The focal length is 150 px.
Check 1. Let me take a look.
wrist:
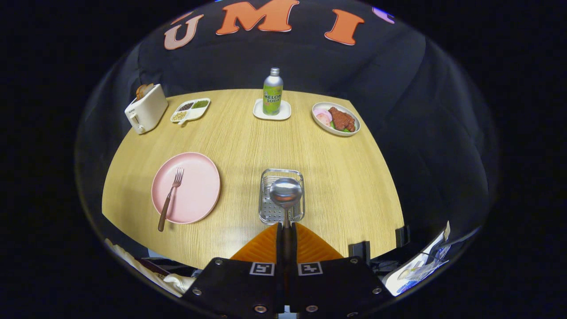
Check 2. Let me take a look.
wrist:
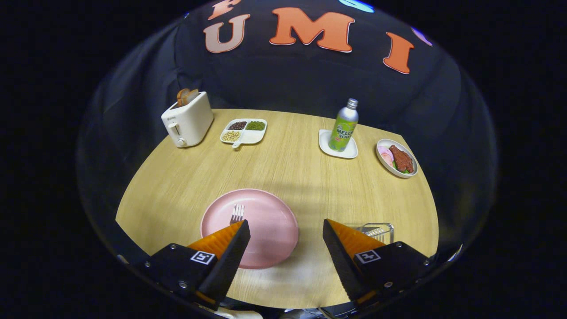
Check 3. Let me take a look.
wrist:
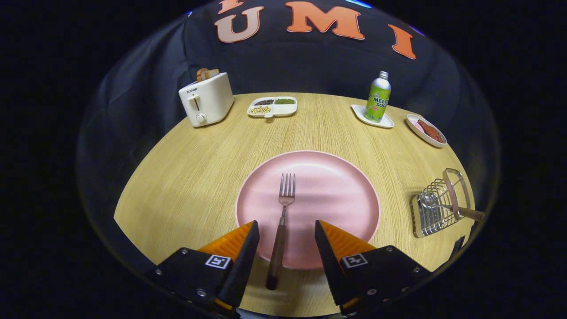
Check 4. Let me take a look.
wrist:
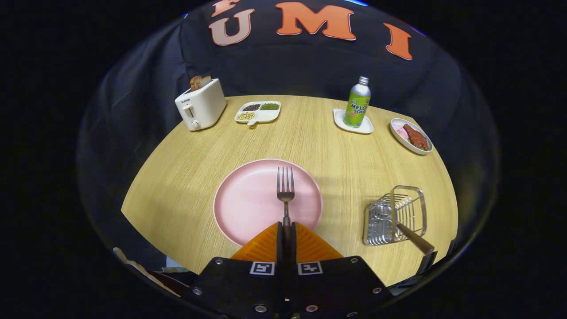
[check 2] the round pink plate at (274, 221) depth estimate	30.2cm
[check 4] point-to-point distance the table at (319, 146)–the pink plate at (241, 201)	26.1cm
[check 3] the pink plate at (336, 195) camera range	22.4cm
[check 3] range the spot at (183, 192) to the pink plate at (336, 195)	29.0cm
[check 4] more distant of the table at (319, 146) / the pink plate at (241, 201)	the table
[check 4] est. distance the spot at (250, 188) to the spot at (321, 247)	23.6cm
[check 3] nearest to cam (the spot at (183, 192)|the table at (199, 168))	the spot at (183, 192)
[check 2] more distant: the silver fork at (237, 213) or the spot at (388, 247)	the silver fork at (237, 213)
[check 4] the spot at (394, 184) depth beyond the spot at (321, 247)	19.9cm
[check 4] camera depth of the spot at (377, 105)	62.6cm
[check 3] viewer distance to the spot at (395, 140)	33.4cm
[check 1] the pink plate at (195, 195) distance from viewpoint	30.1cm
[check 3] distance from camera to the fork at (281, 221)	18.0cm
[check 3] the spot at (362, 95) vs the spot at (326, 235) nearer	the spot at (326, 235)
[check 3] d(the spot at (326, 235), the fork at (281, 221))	8.1cm
